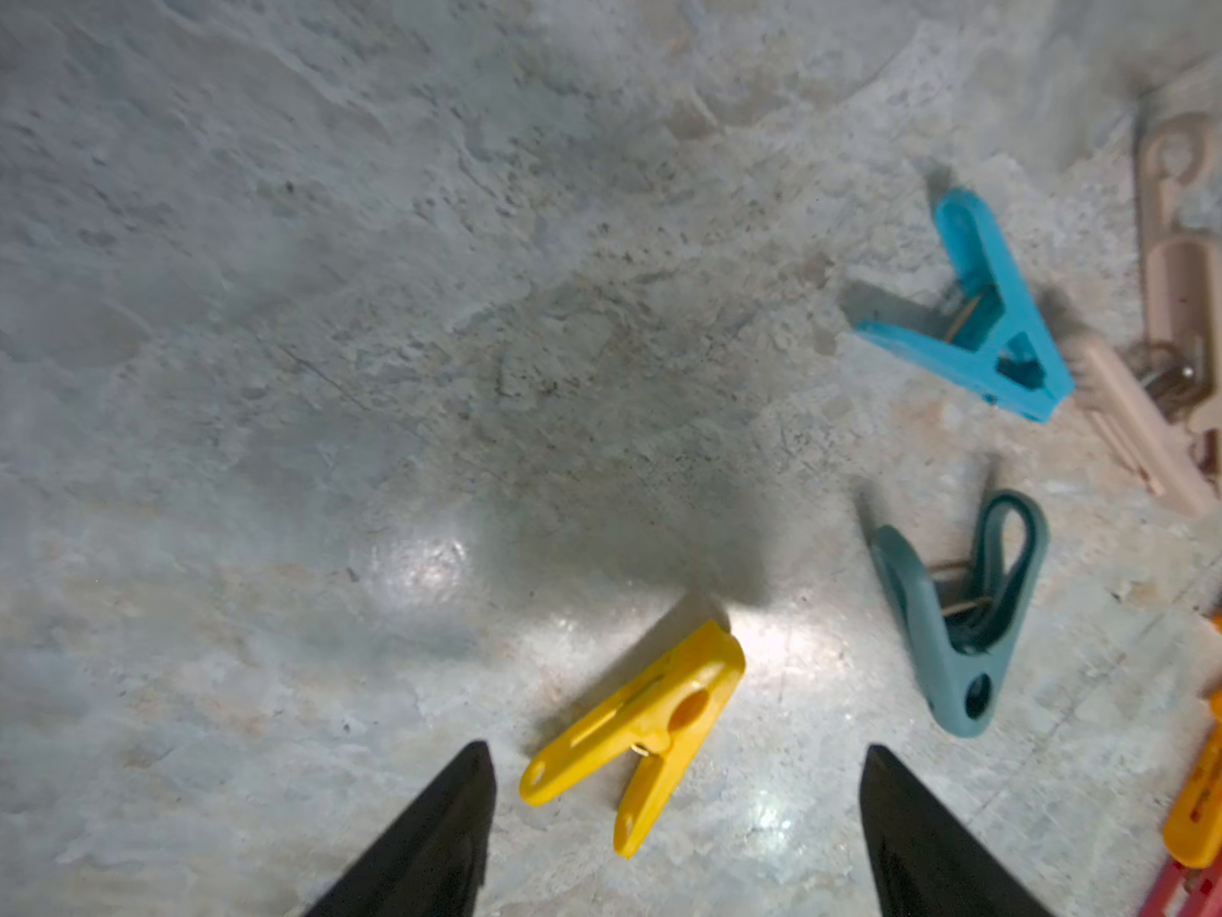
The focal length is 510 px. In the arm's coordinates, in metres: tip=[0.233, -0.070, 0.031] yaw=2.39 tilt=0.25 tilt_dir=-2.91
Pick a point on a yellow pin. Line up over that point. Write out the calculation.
Yellow pin: pixel (657, 717)
Going straight down, the gripper lands at: (668, 704)
Gap right in the image: about -0.002 m
Gap up in the image: about -0.002 m
Image right, in the arm's axes = (cos(yaw), sin(yaw)) = (cos(2.39), sin(2.39)) = (-0.731, 0.683)
Image up, in the arm's axes = (-sin(yaw), cos(yaw)) = (-0.683, -0.731)
Move = gap right * image right + gap up * image up = -0.002 * (-0.731, 0.683) + (-0.002) * (-0.683, -0.731) = (0.003, 0.000) m
New position = tip + move = (0.233, -0.070) + (0.003, 0.000) = (0.236, -0.070) m
Length of the move = sqrt(0.003^2 + 0.000^2) = 0.003 m
Lined up before moving (within 0.02 m)? 0.003 < 0.02, so yes
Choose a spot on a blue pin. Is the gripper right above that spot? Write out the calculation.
Blue pin: pixel (999, 358)
Going straight down, the gripper lands at: (668, 704)
Gap right in the image: about 0.074 m
Gap up in the image: about 0.065 m
Image right, in the arm's axes = (cos(yaw), sin(yaw)) = (cos(2.39), sin(2.39)) = (-0.731, 0.683)
Image up, in the arm's axes = (-sin(yaw), cos(yaw)) = (-0.683, -0.731)
Move = gap right * image right + gap up * image up = 0.074 * (-0.731, 0.683) + 0.065 * (-0.683, -0.731) = (-0.098, 0.003) m
New position = tip + move = (0.233, -0.070) + (-0.098, 0.003) = (0.135, -0.067) m
Length of the move = sqrt((-0.098)^2 + 0.003^2) = 0.098 m
Lined up (within 0.02 m)? 0.098 >= 0.02, so no
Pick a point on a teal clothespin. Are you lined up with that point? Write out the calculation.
Teal clothespin: pixel (963, 638)
Going straight down, the gripper lands at: (668, 704)
Gap right in the image: about 0.070 m
Gap up in the image: about 0.006 m
Image right, in the arm's axes = (cos(yaw), sin(yaw)) = (cos(2.39), sin(2.39)) = (-0.731, 0.683)
Image up, in the arm's axes = (-sin(yaw), cos(yaw)) = (-0.683, -0.731)
Move = gap right * image right + gap up * image up = 0.070 * (-0.731, 0.683) + 0.006 * (-0.683, -0.731) = (-0.055, 0.043) m
New position = tip + move = (0.233, -0.070) + (-0.055, 0.043) = (0.178, -0.027) m
Length of the move = sqrt((-0.055)^2 + 0.043^2) = 0.070 m
Lined up (within 0.02 m)? 0.070 >= 0.02, so no
